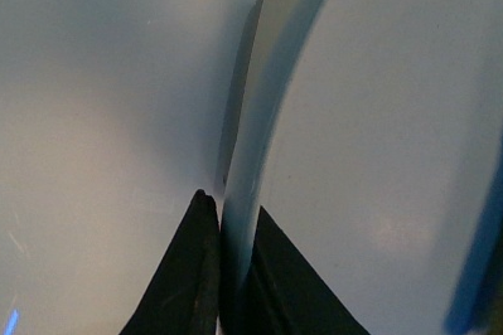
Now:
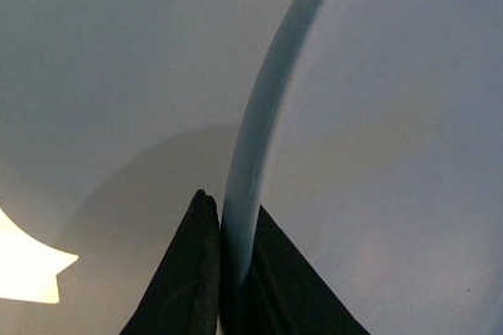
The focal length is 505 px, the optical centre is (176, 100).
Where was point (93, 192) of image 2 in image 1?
out of view
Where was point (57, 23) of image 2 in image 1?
out of view
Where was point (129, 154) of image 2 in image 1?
out of view
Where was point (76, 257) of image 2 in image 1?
out of view
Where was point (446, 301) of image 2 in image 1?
out of view
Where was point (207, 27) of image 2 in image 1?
out of view
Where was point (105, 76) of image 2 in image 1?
out of view
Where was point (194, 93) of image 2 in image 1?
out of view
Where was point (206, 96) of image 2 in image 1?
out of view
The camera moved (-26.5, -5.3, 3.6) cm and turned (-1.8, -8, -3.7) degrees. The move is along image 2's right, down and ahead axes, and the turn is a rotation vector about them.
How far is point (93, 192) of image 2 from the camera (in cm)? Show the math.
Match in image 1: out of view, so can't triangulate
Depth ≈ 20.5 cm
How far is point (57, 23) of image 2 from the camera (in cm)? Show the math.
Match in image 1: out of view, so can't triangulate
Depth ≈ 19.6 cm
